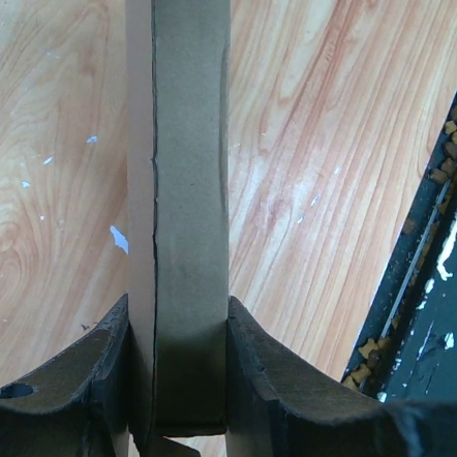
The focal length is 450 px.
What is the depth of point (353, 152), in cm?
20.4
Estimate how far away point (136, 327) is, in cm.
11.4
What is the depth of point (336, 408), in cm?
6.6
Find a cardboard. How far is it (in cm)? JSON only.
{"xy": [178, 28], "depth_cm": 11.2}
